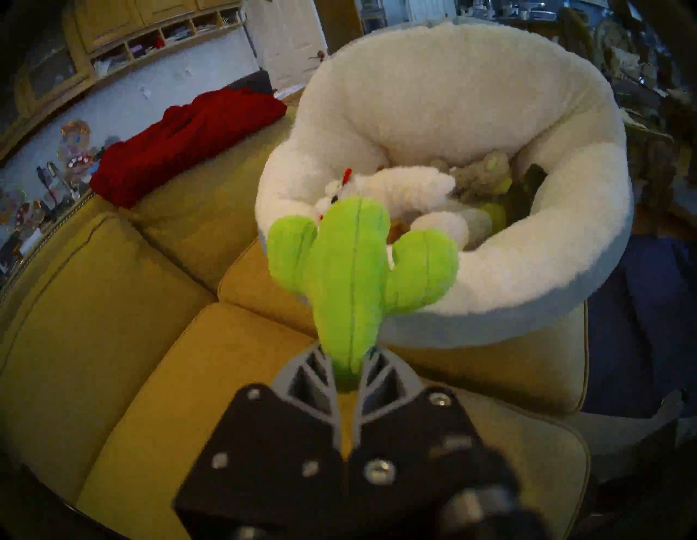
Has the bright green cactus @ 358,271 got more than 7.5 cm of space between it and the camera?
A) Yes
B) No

A

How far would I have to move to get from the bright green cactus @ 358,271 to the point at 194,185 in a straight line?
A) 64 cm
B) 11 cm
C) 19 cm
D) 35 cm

A

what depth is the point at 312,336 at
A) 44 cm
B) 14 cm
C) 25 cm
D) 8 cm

A

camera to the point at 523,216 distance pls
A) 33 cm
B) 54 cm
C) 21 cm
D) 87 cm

A

